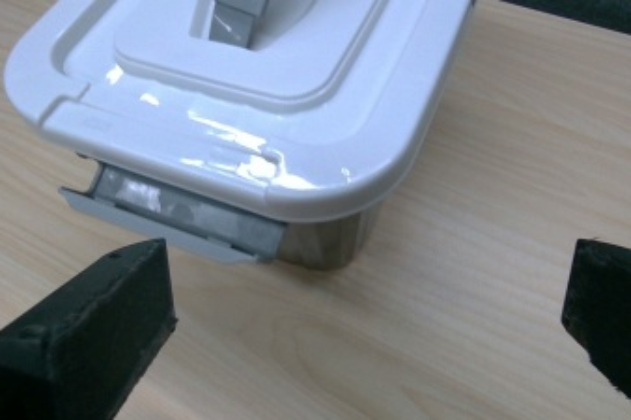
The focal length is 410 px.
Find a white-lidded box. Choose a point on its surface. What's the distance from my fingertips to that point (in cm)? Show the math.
Where the fingertips would meet: pixel (363, 247), depth ≈ 11.2 cm
White-lidded box: pixel (245, 103), depth ≈ 15.3 cm
Forward = object depth - fingertip depth = 15.3 - 11.2 = 4.1 cm
Right of the fingertips ≈ -4.1 cm
Down from the fingertips ≈ -5.2 cm
Straight-line distance = √(forward² + right² + down²) = √(4.1² + (-4.1)² + (-5.2)²) = 7.8 cm
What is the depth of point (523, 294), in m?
0.244
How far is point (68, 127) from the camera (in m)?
0.148
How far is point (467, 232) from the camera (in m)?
0.265
